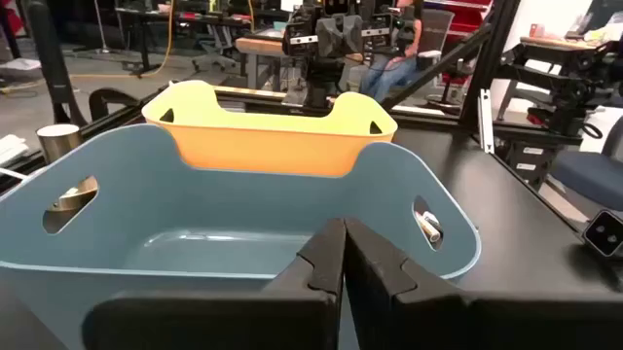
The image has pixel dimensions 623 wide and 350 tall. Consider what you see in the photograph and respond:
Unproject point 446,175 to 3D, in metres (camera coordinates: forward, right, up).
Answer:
(0.608, 0.255, 0.005)

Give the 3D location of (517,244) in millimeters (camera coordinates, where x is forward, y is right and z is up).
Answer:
(438, 285, -93)

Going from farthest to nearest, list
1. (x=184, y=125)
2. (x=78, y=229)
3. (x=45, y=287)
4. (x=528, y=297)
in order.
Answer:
1. (x=184, y=125)
2. (x=78, y=229)
3. (x=45, y=287)
4. (x=528, y=297)

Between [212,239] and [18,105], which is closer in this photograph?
[212,239]

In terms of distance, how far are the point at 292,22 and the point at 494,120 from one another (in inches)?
22.71

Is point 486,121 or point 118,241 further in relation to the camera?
point 486,121

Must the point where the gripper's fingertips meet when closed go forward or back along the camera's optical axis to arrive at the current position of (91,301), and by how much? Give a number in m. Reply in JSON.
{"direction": "forward", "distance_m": 0.055}

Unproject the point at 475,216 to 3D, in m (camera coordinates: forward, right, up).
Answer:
(0.494, 0.254, -0.060)

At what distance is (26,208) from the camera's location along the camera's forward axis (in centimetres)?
20.0

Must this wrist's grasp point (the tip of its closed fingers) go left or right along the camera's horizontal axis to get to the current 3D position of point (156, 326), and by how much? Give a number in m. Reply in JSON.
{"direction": "left", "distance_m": 0.028}

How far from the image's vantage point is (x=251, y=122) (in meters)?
0.502

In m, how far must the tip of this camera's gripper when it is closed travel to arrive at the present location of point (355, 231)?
0.018

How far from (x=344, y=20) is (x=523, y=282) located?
0.440 meters

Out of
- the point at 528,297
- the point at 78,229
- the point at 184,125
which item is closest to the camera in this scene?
the point at 528,297

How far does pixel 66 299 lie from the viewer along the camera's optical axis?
16.3 centimetres

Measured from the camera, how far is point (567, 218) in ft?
1.674

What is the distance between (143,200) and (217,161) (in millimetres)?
84

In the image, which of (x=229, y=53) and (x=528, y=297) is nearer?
(x=528, y=297)

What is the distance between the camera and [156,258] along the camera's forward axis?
32.5 centimetres

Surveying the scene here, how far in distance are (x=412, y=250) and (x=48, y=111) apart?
370.3cm

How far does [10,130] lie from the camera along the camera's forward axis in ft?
8.077

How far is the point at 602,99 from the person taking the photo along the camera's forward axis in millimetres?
716

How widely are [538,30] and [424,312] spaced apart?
4085mm

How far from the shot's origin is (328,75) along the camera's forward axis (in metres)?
0.716

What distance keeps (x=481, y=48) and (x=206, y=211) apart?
732mm

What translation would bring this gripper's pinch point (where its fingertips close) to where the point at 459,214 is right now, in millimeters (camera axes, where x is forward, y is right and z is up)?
(102, 88, -5)

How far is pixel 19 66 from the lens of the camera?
354.1 cm
